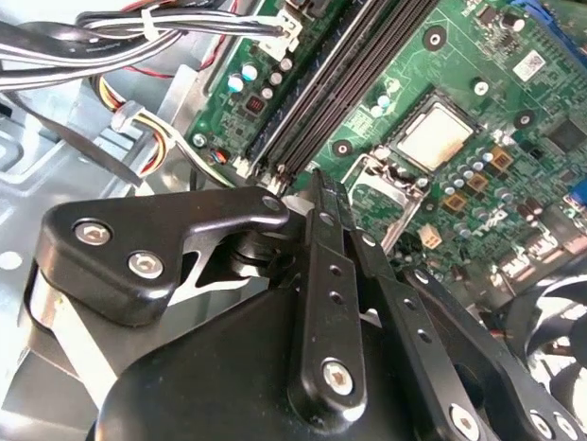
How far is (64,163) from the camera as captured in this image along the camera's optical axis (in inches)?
6.14

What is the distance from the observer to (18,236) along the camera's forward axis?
0.125m

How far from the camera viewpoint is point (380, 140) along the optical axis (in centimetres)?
22.4

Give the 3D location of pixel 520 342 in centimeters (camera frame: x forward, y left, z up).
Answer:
(22.2, -13.6, -7.3)

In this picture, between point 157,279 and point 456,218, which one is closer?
point 157,279

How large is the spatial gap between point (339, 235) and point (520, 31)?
15.7cm

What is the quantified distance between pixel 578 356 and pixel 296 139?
0.189 meters

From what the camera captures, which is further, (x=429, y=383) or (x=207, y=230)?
(x=207, y=230)

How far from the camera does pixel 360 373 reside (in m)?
0.068

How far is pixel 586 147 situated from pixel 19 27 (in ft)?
0.947

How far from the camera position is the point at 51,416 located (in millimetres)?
183

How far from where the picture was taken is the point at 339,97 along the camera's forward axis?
20.2cm

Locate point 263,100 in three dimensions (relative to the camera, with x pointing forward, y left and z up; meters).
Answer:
(0.201, 0.016, 0.064)

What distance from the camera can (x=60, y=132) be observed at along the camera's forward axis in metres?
0.149

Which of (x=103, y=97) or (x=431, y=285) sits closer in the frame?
(x=431, y=285)

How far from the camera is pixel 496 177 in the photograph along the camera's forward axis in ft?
0.782

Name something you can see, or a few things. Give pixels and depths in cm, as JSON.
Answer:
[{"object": "cpu", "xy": [435, 136], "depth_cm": 21.4}]

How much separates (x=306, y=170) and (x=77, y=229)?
0.567 ft
